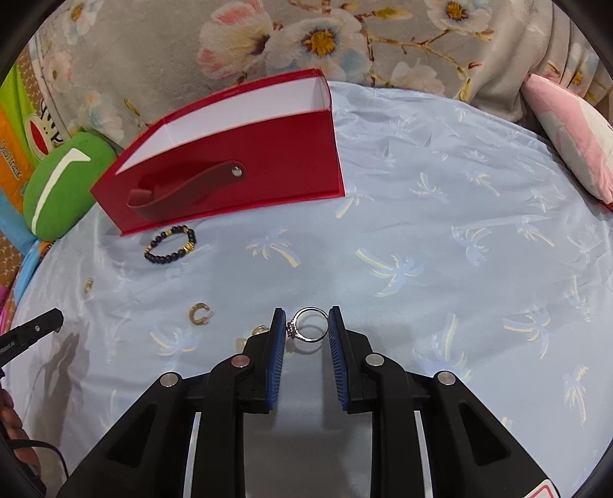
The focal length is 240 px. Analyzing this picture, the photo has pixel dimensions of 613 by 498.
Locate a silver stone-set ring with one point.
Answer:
(309, 325)

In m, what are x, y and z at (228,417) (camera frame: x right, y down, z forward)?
(-0.021, 0.043, 0.051)

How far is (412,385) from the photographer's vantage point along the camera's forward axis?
68 mm

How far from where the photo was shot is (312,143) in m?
0.19

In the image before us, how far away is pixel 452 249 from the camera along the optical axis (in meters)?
0.17

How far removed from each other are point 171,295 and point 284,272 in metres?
0.10

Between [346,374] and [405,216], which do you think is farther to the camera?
[405,216]

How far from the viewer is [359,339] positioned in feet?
0.31

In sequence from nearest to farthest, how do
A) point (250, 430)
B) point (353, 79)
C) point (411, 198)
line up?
point (250, 430) → point (411, 198) → point (353, 79)

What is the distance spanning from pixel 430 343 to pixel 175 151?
0.26m

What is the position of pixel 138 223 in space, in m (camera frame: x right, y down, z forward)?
(-0.232, -0.046, 0.263)

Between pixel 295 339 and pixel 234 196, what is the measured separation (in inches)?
6.45

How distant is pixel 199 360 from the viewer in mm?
138

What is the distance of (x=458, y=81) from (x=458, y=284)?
50.3cm

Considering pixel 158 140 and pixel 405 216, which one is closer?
pixel 405 216

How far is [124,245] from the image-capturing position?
25.2 centimetres

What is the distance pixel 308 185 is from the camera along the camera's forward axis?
22.7cm

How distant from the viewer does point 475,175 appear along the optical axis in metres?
0.23
